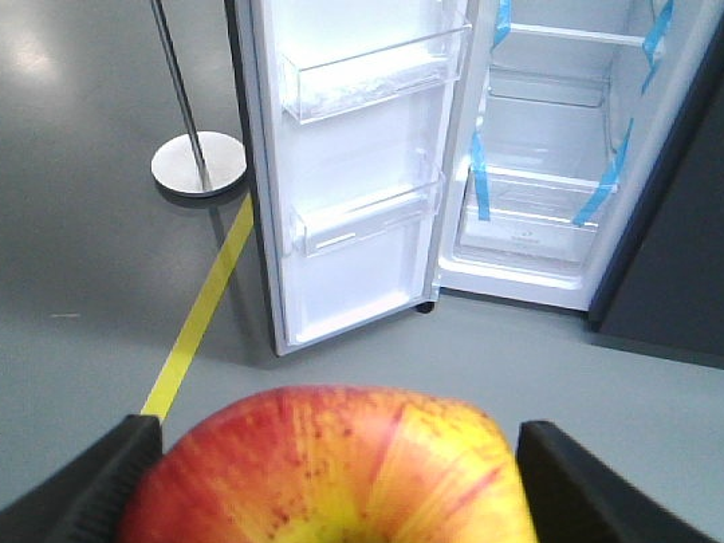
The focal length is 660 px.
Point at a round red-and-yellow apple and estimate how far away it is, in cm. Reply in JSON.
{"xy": [319, 515], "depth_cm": 9.0}
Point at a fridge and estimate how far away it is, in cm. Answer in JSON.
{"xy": [468, 146], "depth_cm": 132.8}
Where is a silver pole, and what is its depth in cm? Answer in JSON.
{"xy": [193, 137], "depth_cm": 182.8}
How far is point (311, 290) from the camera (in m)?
1.32
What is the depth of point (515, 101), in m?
1.59
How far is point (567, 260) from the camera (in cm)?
150.1
